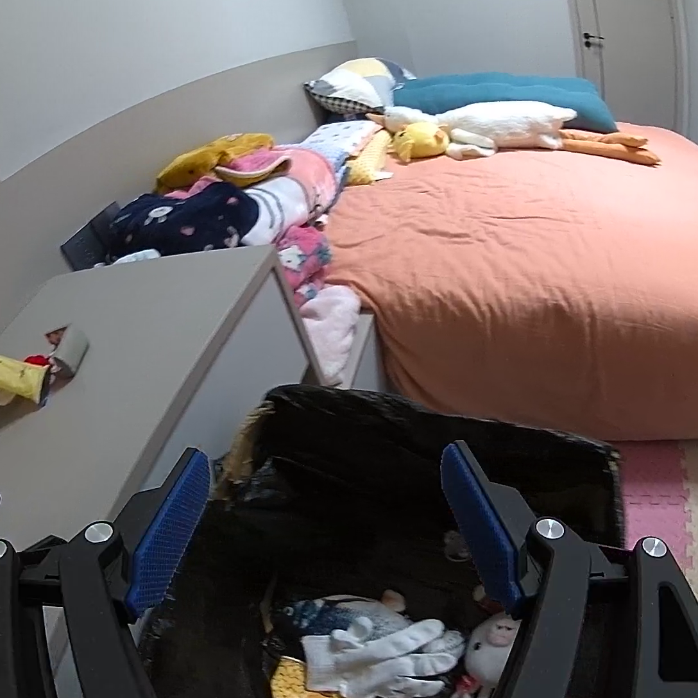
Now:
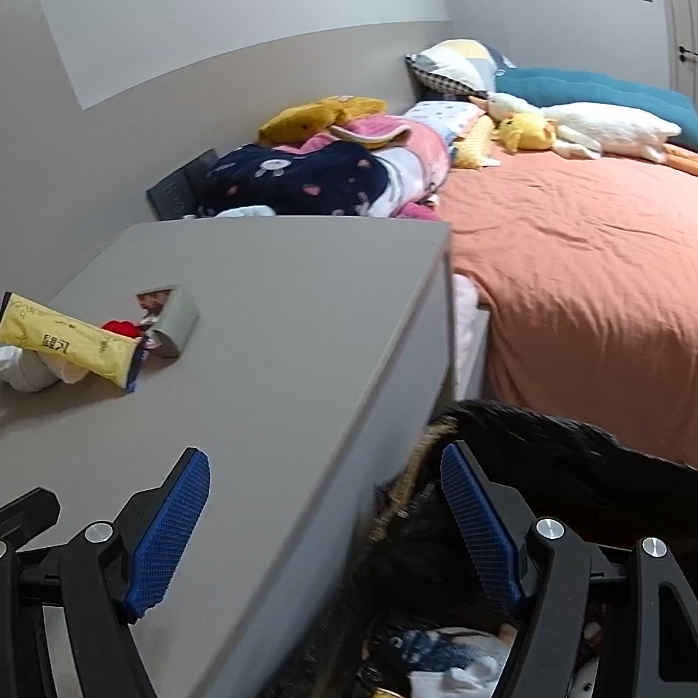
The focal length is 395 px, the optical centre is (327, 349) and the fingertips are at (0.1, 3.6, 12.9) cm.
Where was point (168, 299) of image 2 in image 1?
[63, 335]
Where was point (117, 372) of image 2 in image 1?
[32, 391]
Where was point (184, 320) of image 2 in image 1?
[75, 349]
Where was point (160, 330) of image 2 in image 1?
[58, 357]
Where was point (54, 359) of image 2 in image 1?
out of view
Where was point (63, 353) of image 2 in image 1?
out of view
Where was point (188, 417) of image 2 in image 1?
[82, 421]
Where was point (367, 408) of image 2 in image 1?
[186, 397]
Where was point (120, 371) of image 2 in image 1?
[34, 391]
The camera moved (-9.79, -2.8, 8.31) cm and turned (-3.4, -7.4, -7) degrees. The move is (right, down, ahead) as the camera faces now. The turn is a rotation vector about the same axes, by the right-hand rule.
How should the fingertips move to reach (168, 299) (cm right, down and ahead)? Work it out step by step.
In image 1: (63, 335)
Lens distortion: too large to triangulate
Depth by eye ≈ 29.3 cm
Right of the camera ≈ -12.6 cm
Down from the camera ≈ -3.9 cm
From the fingertips = (right, down, depth) - fingertips = (-12.6, -3.9, 29.3) - (0.1, 3.6, 12.9) = (-12.7, -7.5, 16.4) cm
Would the fingertips close on that exact spot? no
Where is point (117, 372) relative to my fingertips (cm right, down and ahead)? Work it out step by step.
In image 1: (32, 391)
Lens distortion: noticeable, but triangulation still works here
With the camera's turn undone = (32, 391) rotated by (3.4, 7.4, 7) degrees = (104, 335)
Shift in y = 335 - 372 = -37 px
Pixels from centre = 335 - 349 = -14 px
Depth = (focal length · move down - pixels from centre · move ahead) / shift = (395 · (-2.8) - (-14) · 8.31) / (-37) = (-1106 - (-116.34)) / (-37) = -989.66 / (-37) = 26.7 cm
Right of the camera ≈ -15.8 cm
Down from the camera ≈ 1.7 cm
From the fingertips = (right, down, depth) - fingertips = (-15.8, 1.7, 26.7) - (0.1, 3.6, 12.9) = (-15.9, -1.9, 13.8) cm
Would the fingertips close on that exact spot? no
